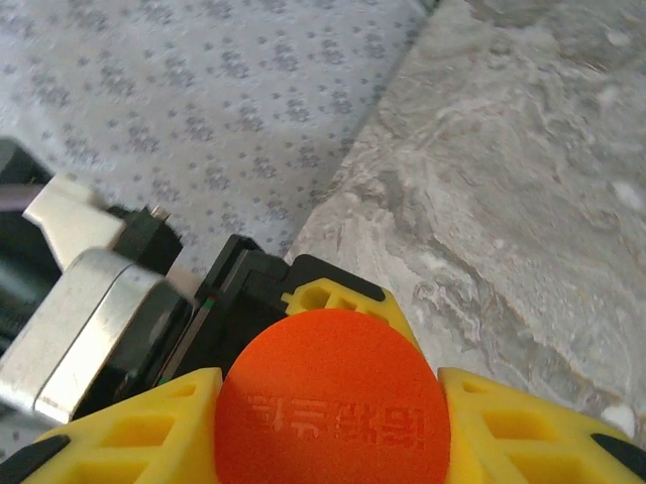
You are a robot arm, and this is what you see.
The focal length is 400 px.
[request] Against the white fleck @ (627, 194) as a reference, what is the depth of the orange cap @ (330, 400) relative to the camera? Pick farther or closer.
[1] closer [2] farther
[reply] [1] closer
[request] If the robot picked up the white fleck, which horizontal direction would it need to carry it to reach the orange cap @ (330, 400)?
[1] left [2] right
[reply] [1] left
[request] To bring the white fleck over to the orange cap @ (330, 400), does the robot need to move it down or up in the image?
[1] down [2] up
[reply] [1] down
